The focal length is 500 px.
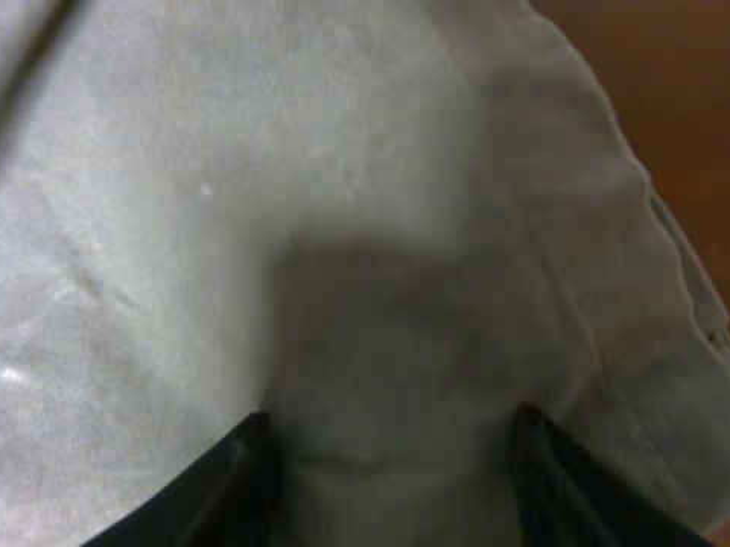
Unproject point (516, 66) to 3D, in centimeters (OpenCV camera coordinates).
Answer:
(3.0, -4.1, 9.5)

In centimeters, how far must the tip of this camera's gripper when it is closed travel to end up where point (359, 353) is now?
2.0

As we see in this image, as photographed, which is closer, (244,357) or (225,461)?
(225,461)

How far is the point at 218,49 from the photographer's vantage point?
10.0 centimetres

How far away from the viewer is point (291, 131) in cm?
9.9

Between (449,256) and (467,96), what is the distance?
32mm

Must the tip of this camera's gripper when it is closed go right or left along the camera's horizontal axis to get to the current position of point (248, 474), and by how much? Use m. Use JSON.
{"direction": "left", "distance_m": 0.024}

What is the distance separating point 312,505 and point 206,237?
0.057 meters

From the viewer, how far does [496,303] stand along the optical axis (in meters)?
0.095

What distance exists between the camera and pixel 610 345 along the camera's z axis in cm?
9.2

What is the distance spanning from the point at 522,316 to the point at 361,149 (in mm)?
46

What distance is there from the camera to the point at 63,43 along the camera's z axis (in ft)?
0.336

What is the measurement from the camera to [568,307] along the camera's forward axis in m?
0.093

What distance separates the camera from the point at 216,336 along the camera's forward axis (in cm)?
9.9

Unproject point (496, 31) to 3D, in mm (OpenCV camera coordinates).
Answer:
(26, -48, 96)

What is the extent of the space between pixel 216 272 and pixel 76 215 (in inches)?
1.24

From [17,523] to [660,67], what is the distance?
0.517ft

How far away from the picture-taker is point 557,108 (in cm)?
9.5

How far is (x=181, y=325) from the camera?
10.0cm

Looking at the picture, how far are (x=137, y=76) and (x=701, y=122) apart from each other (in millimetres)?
114

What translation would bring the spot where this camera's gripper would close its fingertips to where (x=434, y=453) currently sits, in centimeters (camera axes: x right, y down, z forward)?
(0.9, 0.0, 0.0)

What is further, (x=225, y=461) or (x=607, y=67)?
(x=607, y=67)

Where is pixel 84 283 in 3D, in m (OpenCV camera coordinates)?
(-0.056, 0.002, 0.101)
